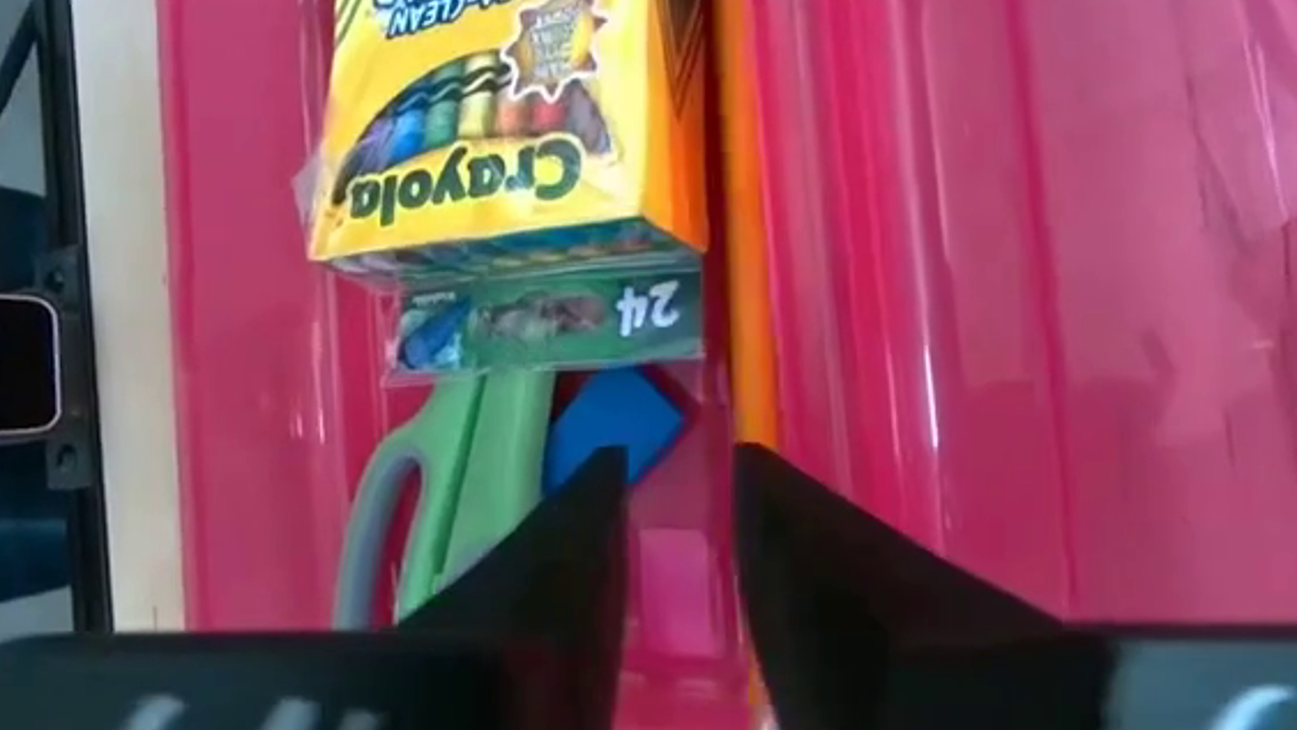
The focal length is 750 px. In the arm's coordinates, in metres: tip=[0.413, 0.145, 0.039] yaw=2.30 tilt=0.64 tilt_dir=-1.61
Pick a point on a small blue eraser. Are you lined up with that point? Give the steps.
Small blue eraser: at (618, 424)
Going straight down, the gripper lands at: (760, 454)
Error right in the image ≈ -0.023 m
Error up in the image ≈ 0.006 m
Image right, in the arm's axes = (cos(yaw), sin(yaw)) = (cos(2.30), sin(2.30)) = (-0.666, 0.746)
Image up, in the arm's axes = (-sin(yaw), cos(yaw)) = (-0.746, -0.666)
Move = error right × image right + error up × image up = -0.023 × (-0.666, 0.746) + 0.006 × (-0.746, -0.666) = (0.011, -0.021) m
New position = tip + move = (0.413, 0.145) + (0.011, -0.021) = (0.424, 0.124) m
Length of the move = √(0.011² + (-0.021)²) = 0.024 m
Lined up (within 0.02 m)? 0.024 ≥ 0.02, so no
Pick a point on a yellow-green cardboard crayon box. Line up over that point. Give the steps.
Yellow-green cardboard crayon box: at (505, 102)
Going straight down, the gripper lands at: (760, 454)
Error right in the image ≈ -0.027 m
Error up in the image ≈ 0.057 m
Image right, in the arm's axes = (cos(yaw), sin(yaw)) = (cos(2.30), sin(2.30)) = (-0.666, 0.746)
Image up, in the arm's axes = (-sin(yaw), cos(yaw)) = (-0.746, -0.666)
Move = error right × image right + error up × image up = -0.027 × (-0.666, 0.746) + 0.057 × (-0.746, -0.666) = (-0.025, -0.058) m
New position = tip + move = (0.413, 0.145) + (-0.025, -0.058) = (0.388, 0.087) m
Length of the move = √((-0.025)² + (-0.058)²) = 0.063 m
Lined up to begin with (within 0.02 m)? 0.063 ≥ 0.02, so no
